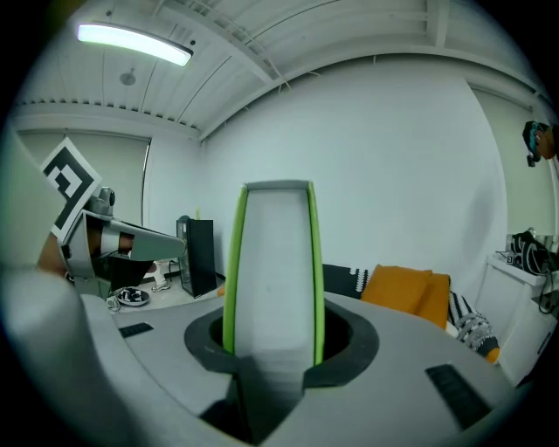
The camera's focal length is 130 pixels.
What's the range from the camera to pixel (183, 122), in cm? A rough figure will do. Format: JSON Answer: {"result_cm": 185}
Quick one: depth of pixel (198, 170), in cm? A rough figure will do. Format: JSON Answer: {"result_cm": 234}
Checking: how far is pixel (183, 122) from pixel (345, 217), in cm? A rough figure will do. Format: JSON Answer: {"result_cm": 322}
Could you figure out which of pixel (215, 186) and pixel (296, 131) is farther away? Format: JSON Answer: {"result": "pixel (215, 186)"}
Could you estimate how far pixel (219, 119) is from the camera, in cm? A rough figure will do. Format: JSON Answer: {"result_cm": 175}
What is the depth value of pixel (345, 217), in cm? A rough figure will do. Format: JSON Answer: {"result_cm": 99}
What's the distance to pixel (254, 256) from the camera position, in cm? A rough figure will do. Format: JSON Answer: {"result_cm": 8}
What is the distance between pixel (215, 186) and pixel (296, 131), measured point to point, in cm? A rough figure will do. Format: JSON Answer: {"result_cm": 159}
